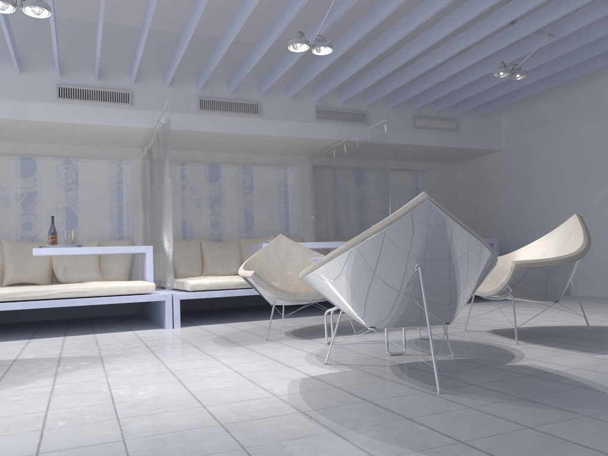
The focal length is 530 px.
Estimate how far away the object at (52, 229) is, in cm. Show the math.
Endpoints: (52, 215), (52, 244)
Real size ≈ 27.9 cm
Size in the image = 244 − 215 = 29 px
Distance from the camera = focal length × real size / size in the image = 530 × 27.9 / 29 = 509.9 cm
